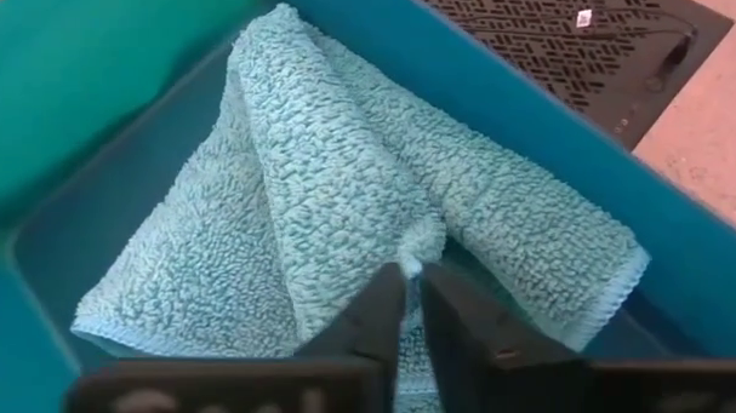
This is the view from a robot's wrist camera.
Estimate, in the real 3D scene, the distance from the spot at (41, 92) to the teal towel at (324, 195).
Measured in 3D, the distance from the spot at (41, 92) to the teal towel at (324, 195) is 13.1 centimetres.
Estimate, in the real 3D scene, the distance from the spot at (237, 299) to the spot at (369, 10).
Measured in 3D, the distance from the spot at (237, 299) to the spot at (369, 10) is 10.5 centimetres.
Estimate, in the real 3D scene, the distance from the spot at (249, 137) to the spot at (540, 139).
Measured in 3D, the distance from the spot at (249, 137) to the spot at (540, 139) is 10.1 centimetres.
Estimate, in the real 3D scene, the distance from the spot at (543, 101) to the spot at (326, 348).
Measured in 3D, the distance from the spot at (543, 101) to the spot at (326, 348) is 8.0 centimetres.
Looking at this photo, what's the depth of the spot at (41, 92)?
In camera coordinates, the spot at (41, 92) has a depth of 15.9 centimetres.
